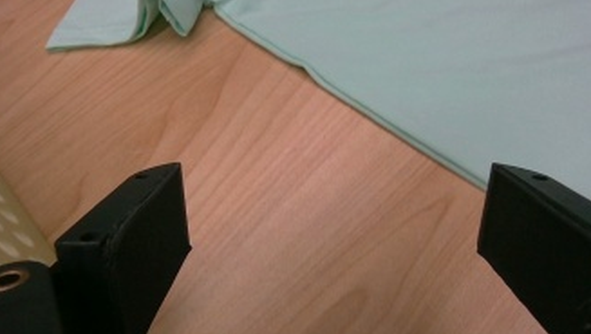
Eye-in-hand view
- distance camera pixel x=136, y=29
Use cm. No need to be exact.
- around 23 cm
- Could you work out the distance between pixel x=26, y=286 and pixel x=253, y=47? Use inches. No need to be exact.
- around 7 in
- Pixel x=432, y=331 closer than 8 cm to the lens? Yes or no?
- no
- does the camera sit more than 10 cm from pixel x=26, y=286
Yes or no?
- no
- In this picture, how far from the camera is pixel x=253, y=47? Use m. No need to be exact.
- around 0.22 m
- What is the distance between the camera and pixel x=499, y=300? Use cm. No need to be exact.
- around 13 cm
